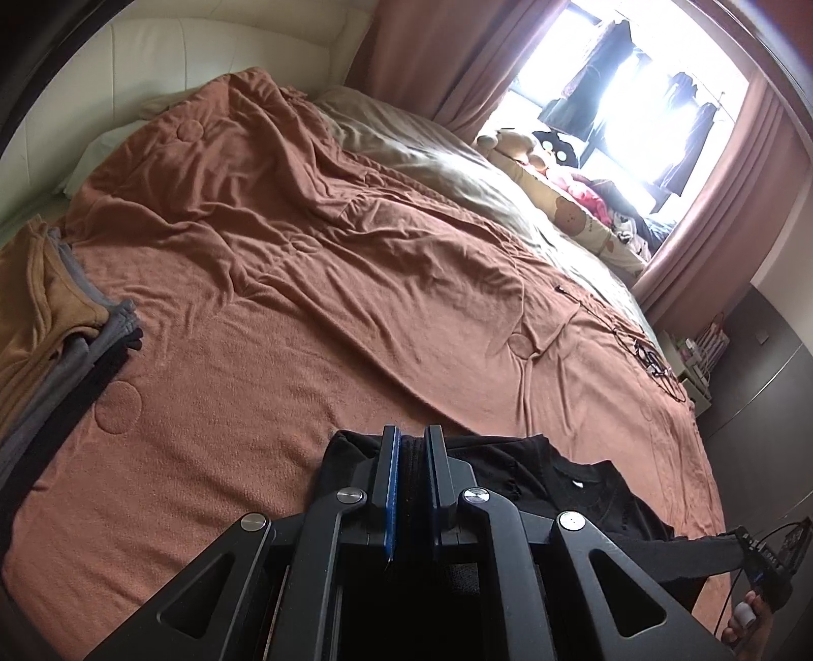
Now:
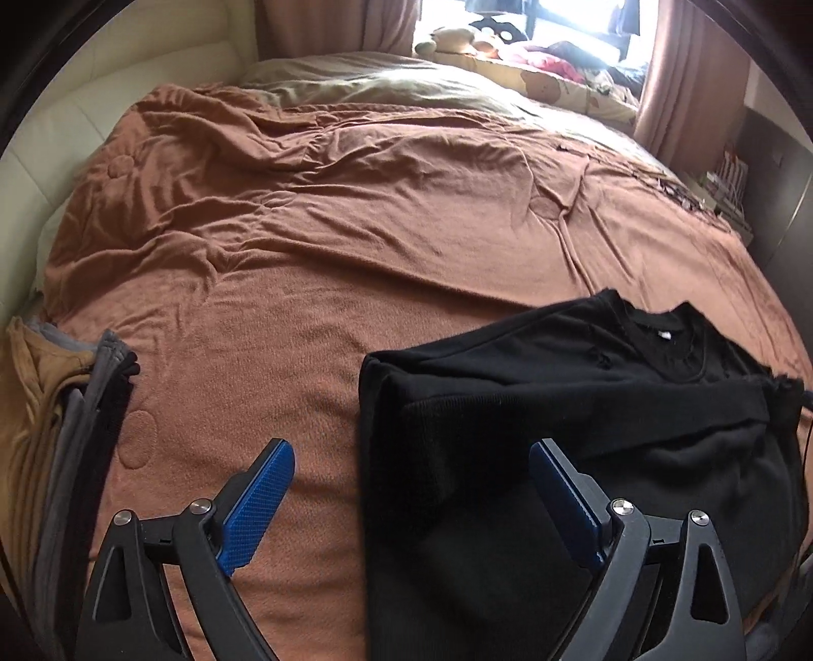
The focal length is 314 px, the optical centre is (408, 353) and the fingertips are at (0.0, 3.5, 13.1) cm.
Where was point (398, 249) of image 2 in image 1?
[388, 345]
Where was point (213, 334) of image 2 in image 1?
[215, 350]
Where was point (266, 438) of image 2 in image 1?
[239, 461]
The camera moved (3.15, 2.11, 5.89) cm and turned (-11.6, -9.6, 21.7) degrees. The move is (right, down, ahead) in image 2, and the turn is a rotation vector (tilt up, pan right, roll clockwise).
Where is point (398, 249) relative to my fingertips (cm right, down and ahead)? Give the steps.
Same point in image 1: (388, 345)
Lens distortion: too large to triangulate
Estimated depth ≈ 32.0 cm
Right of the camera ≈ -1.1 cm
Down from the camera ≈ -11.0 cm
From the fingertips = (right, down, depth) - fingertips = (-1.1, -11.0, 32.0) - (0.0, 3.5, 13.1) = (-1.1, -14.5, 18.9) cm
Between the fingers? no
